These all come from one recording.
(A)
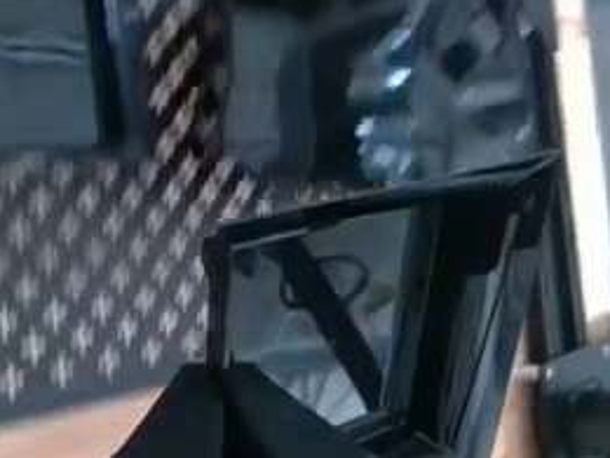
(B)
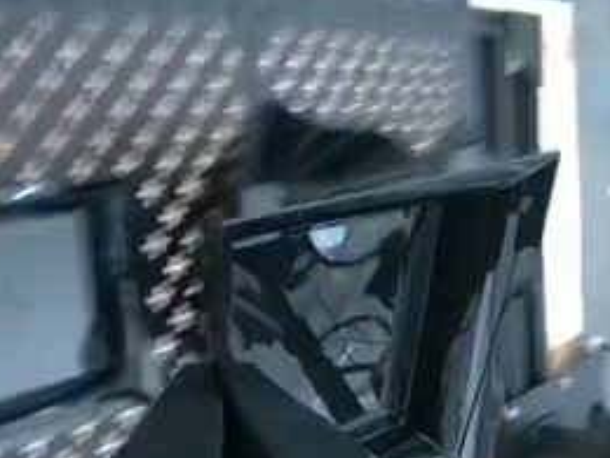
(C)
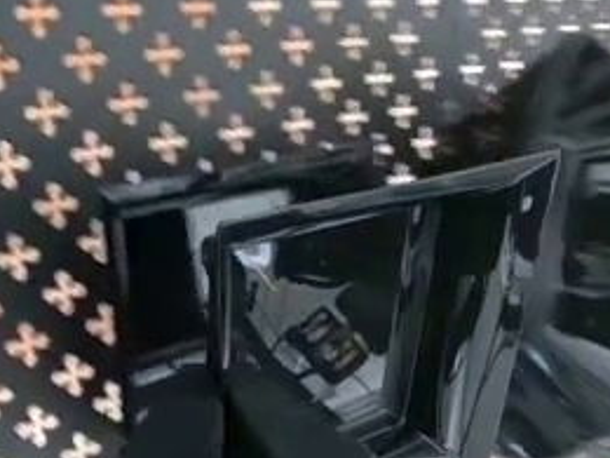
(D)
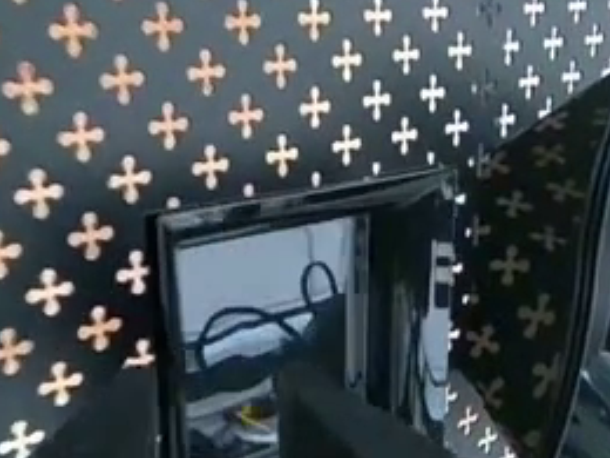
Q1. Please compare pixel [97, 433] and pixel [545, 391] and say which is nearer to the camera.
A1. Pixel [97, 433].

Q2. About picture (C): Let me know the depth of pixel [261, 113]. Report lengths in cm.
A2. 15.5 centimeters.

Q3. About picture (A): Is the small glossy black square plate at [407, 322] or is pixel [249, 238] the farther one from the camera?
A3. The small glossy black square plate at [407, 322].

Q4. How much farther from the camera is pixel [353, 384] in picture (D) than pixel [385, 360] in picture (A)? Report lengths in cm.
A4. 2.2 centimeters.

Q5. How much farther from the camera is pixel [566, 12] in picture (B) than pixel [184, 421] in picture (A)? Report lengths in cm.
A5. 69.5 centimeters.

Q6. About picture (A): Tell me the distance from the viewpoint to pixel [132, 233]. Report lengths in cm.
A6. 22.8 centimeters.

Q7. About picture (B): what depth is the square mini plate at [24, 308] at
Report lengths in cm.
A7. 18.1 centimeters.

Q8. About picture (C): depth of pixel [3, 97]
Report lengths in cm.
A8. 11.7 centimeters.

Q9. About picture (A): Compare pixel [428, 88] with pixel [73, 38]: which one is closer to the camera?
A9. Pixel [73, 38].

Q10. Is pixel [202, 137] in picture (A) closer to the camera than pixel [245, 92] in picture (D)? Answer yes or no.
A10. No.

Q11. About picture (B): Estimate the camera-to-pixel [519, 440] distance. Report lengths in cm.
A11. 68.6 centimeters.

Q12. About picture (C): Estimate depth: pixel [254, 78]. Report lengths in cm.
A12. 15.2 centimeters.

